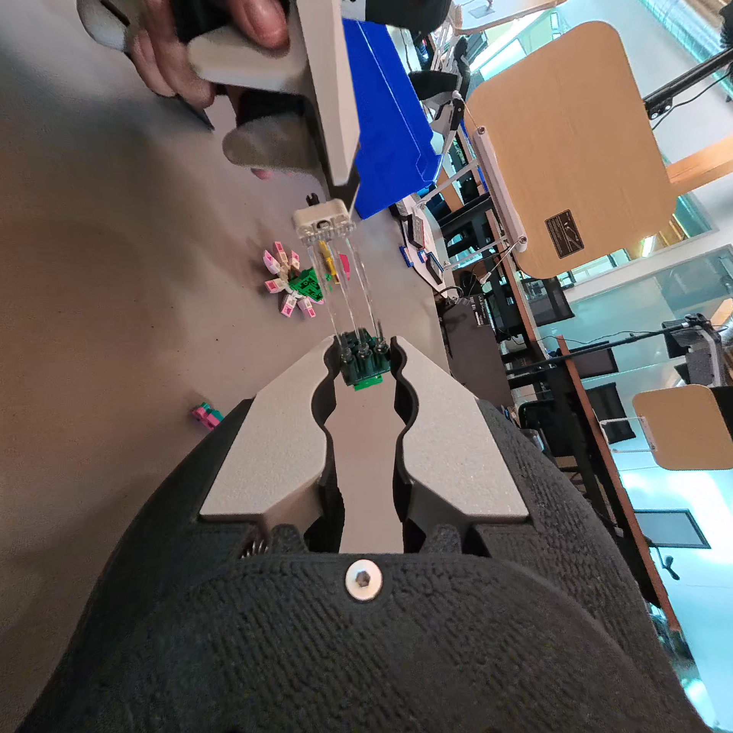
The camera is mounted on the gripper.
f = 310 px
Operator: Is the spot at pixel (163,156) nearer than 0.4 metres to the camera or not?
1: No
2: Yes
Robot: 2: Yes
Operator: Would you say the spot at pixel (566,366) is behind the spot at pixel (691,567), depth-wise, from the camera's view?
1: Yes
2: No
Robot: 2: No
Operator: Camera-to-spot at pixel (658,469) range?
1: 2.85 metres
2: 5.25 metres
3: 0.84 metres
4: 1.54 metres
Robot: 1: 2.85 metres
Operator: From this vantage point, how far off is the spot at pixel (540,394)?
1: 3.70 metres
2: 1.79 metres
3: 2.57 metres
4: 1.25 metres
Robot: 1: 3.70 metres
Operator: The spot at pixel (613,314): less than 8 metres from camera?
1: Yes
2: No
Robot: 1: Yes
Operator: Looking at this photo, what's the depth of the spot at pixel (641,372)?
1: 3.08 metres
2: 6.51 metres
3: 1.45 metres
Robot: 1: 3.08 metres
